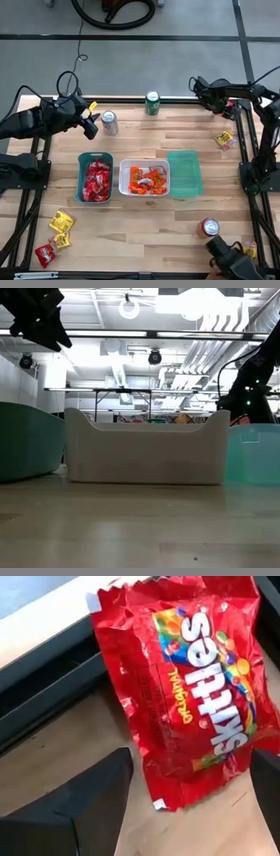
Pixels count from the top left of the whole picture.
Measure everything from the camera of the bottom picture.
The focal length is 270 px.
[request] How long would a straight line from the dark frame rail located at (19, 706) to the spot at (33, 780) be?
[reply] 0.03 m.
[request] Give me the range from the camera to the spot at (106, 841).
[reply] 0.08 m.
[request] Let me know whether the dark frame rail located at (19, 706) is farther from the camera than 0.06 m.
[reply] Yes.
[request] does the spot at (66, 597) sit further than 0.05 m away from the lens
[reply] Yes.
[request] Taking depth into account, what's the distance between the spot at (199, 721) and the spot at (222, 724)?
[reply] 0.01 m.
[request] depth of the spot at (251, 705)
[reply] 0.10 m.
